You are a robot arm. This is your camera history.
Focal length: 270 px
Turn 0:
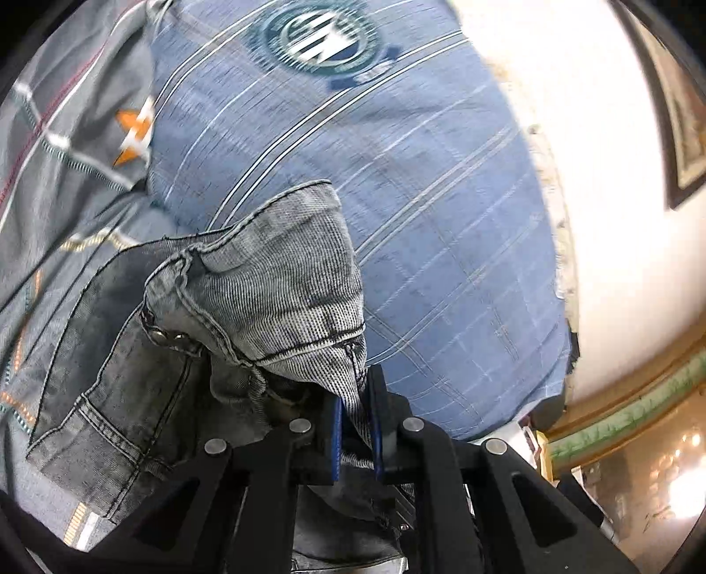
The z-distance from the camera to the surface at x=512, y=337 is 0.505 m.
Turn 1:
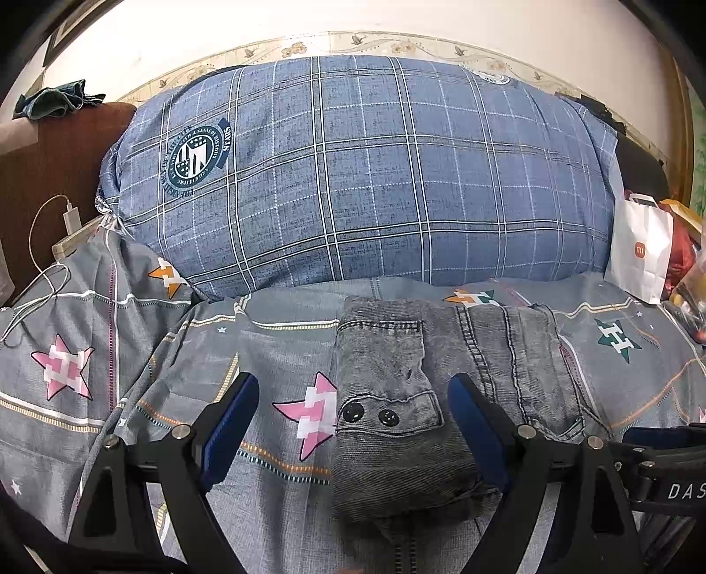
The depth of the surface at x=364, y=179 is 0.359 m.
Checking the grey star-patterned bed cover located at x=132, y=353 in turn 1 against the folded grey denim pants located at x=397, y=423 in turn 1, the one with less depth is the folded grey denim pants.
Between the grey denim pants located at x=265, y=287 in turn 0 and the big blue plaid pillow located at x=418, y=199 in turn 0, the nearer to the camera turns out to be the grey denim pants.
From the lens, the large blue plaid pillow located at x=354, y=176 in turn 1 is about 0.357 m away.
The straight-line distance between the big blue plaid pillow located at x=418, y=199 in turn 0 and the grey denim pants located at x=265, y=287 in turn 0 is 0.273 m.
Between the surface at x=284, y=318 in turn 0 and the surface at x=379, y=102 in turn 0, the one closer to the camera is the surface at x=284, y=318 in turn 0.
